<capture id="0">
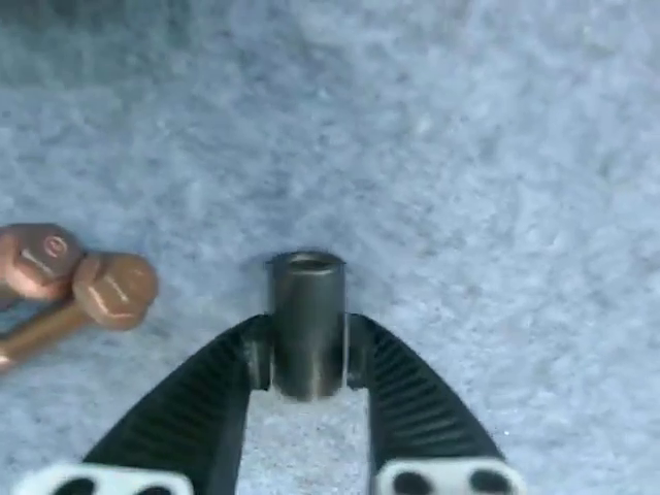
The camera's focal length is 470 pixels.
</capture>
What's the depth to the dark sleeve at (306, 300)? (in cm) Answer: 10.4
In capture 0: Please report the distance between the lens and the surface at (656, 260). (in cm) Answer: 11.5
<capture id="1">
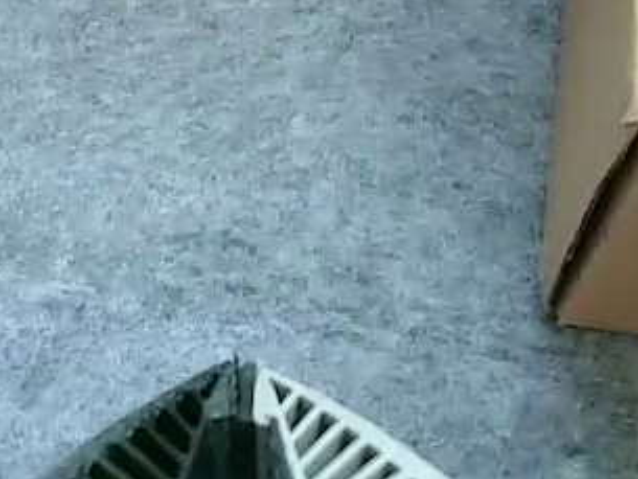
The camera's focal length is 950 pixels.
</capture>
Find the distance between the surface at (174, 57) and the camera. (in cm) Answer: 21.2
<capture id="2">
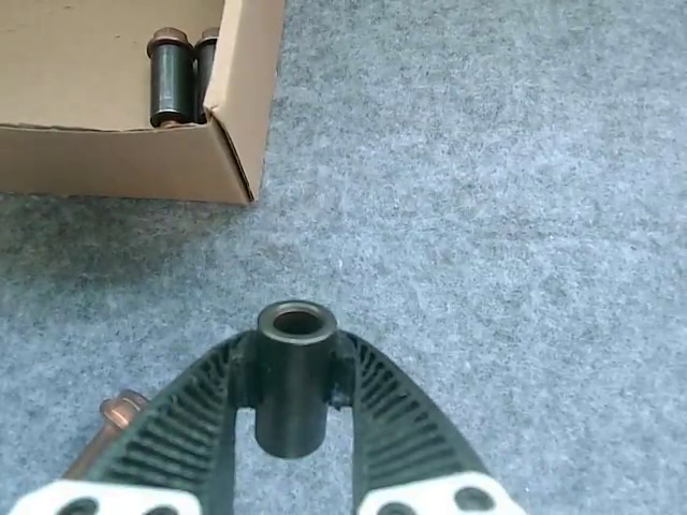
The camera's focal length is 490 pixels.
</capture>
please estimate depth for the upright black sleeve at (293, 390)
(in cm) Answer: 11.2
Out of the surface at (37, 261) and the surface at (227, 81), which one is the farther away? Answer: surface at (37, 261)
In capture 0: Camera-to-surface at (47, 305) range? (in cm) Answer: 12.1
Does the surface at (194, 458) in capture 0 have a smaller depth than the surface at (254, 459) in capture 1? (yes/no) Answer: yes
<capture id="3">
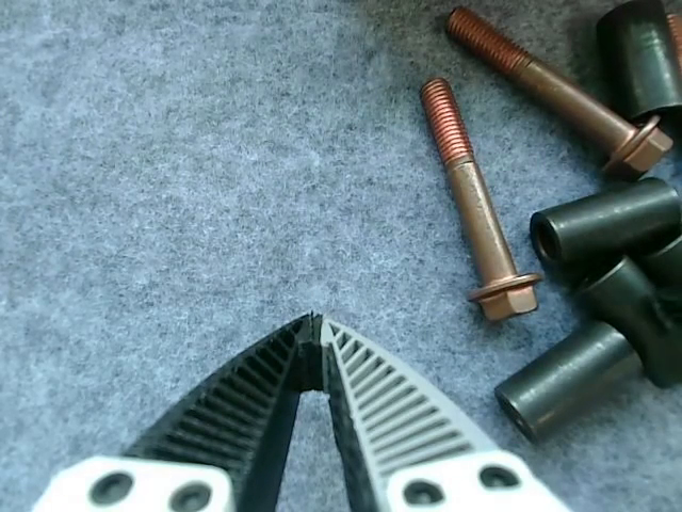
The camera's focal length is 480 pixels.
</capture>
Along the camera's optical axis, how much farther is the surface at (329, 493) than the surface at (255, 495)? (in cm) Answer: 4.6
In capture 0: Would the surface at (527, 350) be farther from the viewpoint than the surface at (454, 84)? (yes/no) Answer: yes
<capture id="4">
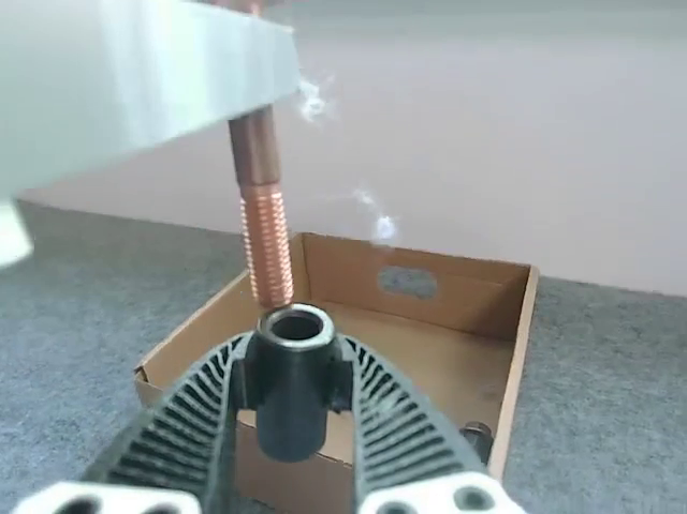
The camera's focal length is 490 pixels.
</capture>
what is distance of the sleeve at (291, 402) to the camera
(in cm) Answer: 11.3
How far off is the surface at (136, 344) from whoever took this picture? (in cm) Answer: 38.4
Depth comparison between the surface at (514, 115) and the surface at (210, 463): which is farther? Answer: surface at (514, 115)
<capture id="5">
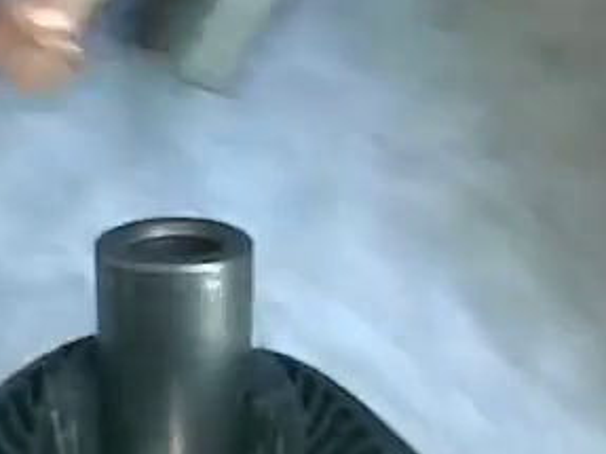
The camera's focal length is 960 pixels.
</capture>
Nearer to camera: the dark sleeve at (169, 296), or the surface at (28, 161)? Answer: dark sleeve at (169, 296)
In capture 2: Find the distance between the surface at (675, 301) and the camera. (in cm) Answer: 18.8
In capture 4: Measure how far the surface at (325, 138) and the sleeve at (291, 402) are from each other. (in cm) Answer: 37.2
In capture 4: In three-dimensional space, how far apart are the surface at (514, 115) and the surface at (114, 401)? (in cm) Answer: 36.2
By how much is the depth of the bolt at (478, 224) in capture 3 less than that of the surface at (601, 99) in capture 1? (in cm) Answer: 3.0
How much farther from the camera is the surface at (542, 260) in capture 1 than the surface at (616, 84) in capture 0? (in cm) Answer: 8.8
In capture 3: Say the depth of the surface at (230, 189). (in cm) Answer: 13.9
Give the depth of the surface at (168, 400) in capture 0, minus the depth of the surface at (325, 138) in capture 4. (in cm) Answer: -36.6
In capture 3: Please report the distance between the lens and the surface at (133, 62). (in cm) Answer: 14.4
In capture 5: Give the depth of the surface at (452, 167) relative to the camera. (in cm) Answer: 15.9
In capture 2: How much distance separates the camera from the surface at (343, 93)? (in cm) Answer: 22.1
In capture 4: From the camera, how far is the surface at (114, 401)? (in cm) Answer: 33.0
